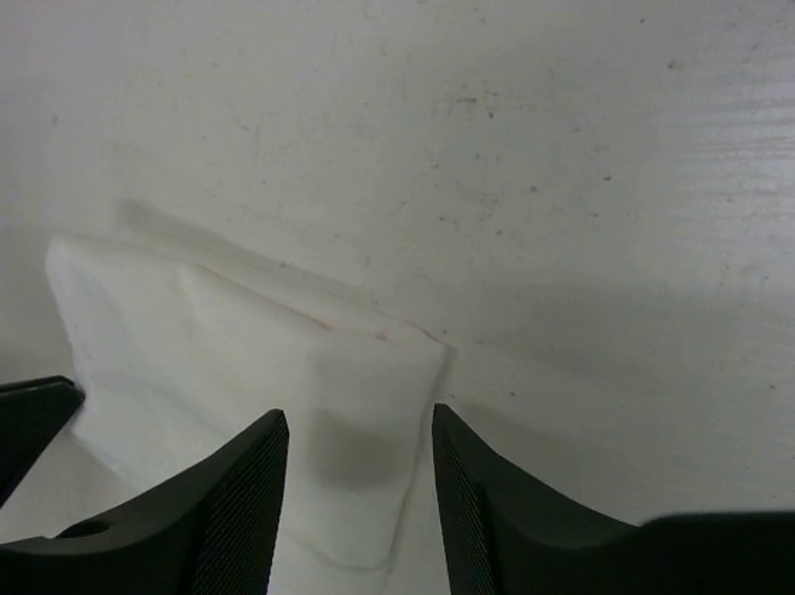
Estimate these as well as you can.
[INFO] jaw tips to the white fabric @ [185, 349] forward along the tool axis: 5 cm.
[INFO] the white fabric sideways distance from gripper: Left 7 cm.
